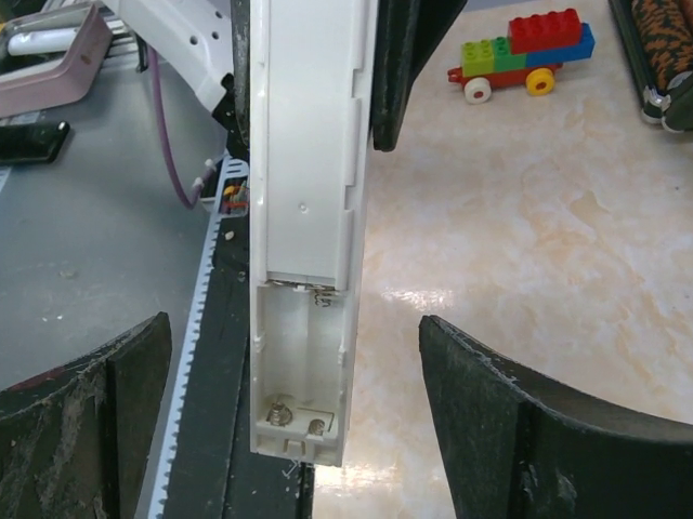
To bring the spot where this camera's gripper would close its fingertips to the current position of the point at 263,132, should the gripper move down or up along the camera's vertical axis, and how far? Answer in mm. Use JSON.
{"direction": "up", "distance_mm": 51}

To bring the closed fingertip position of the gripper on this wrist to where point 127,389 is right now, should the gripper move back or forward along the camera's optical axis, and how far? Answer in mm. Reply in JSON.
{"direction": "back", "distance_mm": 40}

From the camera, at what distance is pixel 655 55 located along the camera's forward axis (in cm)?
48.6

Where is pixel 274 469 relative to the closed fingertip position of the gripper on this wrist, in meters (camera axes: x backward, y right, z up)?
(-0.231, -0.043, -0.152)

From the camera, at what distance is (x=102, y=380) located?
9.4 centimetres

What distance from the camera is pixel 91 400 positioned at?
0.292ft

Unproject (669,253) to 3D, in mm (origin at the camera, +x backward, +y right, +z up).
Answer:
(-418, 273, 5)

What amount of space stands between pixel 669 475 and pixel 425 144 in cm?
50.0

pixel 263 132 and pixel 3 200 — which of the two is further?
pixel 3 200

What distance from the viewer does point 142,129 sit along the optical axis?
0.624m

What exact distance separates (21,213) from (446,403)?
2.145ft

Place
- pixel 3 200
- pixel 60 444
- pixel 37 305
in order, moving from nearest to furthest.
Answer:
pixel 60 444 < pixel 37 305 < pixel 3 200

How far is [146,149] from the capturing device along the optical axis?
0.602 m

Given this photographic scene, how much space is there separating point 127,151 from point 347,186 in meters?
0.594

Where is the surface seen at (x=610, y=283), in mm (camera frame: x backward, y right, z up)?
(-414, 222, -21)

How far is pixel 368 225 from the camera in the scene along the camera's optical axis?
488 millimetres

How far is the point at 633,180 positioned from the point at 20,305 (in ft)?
2.163

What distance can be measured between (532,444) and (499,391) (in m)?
0.014

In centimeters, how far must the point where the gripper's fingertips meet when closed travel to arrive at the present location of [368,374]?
27.5

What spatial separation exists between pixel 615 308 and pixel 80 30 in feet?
2.588

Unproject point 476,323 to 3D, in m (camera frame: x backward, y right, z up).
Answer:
(-0.416, 0.112, -0.056)

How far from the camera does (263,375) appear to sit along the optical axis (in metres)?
0.134

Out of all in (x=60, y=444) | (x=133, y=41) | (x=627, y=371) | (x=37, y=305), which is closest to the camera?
(x=60, y=444)

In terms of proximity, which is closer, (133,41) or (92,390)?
(92,390)

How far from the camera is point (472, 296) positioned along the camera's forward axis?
429mm

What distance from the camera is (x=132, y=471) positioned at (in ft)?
0.369
